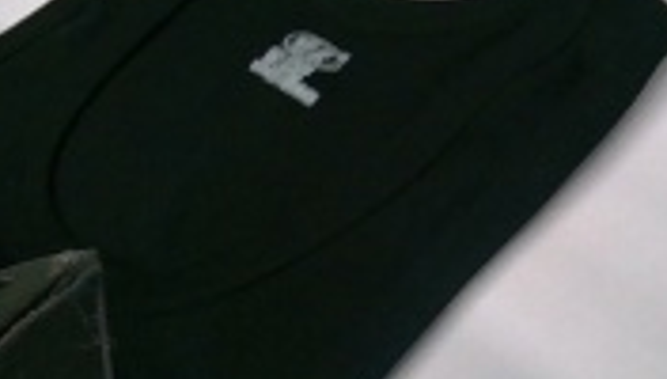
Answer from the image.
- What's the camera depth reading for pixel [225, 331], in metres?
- 0.225 metres
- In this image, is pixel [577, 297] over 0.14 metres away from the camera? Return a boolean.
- true
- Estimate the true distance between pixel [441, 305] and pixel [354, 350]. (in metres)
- 0.025 metres
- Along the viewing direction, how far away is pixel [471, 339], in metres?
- 0.207 metres
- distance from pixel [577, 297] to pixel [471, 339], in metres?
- 0.029 metres
